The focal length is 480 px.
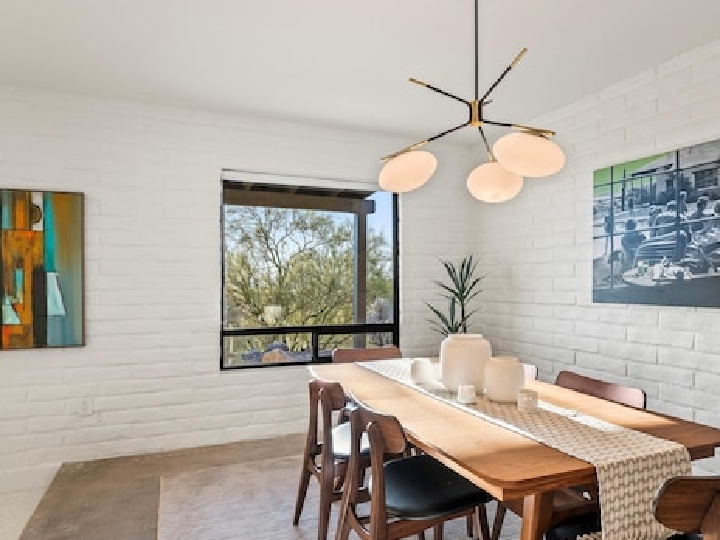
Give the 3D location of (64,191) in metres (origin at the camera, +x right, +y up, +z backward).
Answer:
(-1.91, 0.51, -3.17)

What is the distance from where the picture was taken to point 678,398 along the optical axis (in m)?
2.55

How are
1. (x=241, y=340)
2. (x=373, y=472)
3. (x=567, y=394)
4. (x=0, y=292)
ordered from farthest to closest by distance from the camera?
(x=241, y=340)
(x=0, y=292)
(x=567, y=394)
(x=373, y=472)

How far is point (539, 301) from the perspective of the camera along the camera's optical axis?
11.6 ft

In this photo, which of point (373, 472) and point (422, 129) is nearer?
point (373, 472)

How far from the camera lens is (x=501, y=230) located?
3.98 m

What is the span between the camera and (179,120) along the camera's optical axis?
3450mm

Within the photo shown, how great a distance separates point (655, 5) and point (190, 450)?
3.73 m

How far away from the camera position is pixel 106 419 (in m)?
3.25

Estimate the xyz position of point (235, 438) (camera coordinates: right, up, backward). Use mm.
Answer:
(-915, -1240, -3546)

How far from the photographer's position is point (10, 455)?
9.95ft

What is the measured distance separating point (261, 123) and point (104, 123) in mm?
1046

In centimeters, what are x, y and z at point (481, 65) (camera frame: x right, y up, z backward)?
(68, 114, -267)

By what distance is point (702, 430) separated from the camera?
150cm

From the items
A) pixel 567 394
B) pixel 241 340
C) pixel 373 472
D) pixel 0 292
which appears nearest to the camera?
pixel 373 472

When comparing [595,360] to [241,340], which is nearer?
[595,360]

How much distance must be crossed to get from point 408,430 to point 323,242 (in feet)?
8.26

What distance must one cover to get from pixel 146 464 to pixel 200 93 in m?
2.45

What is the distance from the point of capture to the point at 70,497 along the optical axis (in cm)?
274

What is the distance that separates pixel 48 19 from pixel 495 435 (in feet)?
8.68

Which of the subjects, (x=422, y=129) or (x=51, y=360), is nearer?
(x=51, y=360)

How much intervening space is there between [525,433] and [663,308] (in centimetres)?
170

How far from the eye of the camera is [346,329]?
3933mm
